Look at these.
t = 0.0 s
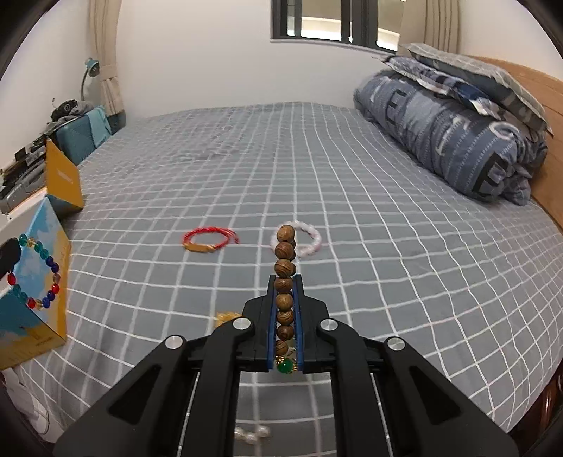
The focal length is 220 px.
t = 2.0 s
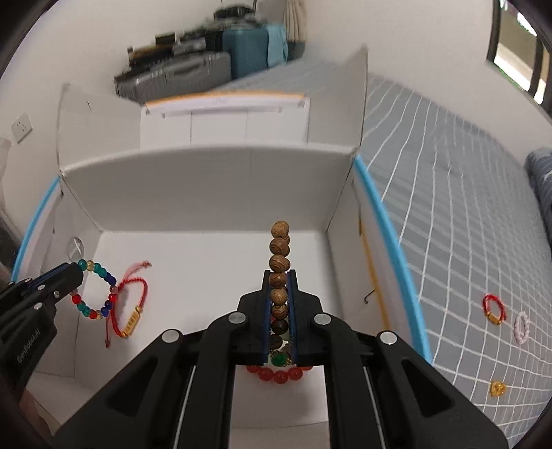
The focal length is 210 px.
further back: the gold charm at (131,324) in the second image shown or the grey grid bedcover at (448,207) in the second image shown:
The grey grid bedcover
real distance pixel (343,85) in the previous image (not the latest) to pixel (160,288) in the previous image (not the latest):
1.211 meters
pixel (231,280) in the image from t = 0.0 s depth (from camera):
0.246 meters
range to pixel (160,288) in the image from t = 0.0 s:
0.228 meters
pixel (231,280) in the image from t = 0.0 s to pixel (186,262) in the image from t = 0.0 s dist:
0.072 meters
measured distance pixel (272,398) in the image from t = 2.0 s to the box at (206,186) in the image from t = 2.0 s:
0.211 meters
